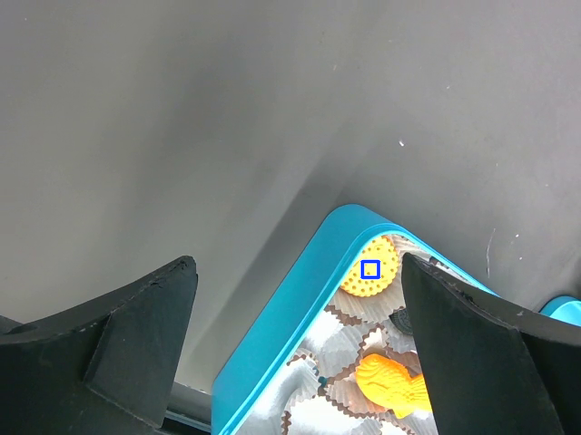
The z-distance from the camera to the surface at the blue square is 24.4 cm.
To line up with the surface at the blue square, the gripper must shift right.
